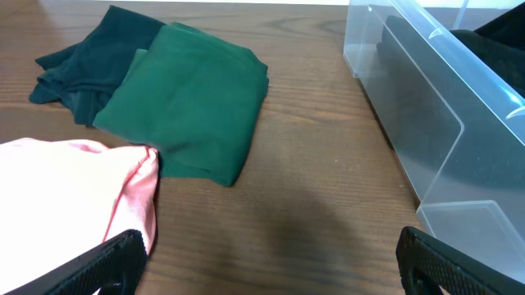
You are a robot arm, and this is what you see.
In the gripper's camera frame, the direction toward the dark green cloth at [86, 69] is up.
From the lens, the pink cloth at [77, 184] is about 20.1 centimeters away.
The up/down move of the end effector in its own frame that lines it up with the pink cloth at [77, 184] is 4.1 centimeters down.
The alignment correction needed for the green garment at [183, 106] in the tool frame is 7.2 centimeters left and 0.1 centimeters up.
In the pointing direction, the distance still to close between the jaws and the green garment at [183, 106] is 15.9 centimeters.
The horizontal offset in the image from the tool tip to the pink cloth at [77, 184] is 14.2 centimeters left.
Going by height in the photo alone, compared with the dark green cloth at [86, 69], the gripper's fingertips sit lower.
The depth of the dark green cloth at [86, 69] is 32.7 centimeters.
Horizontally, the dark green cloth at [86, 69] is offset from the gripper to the left.
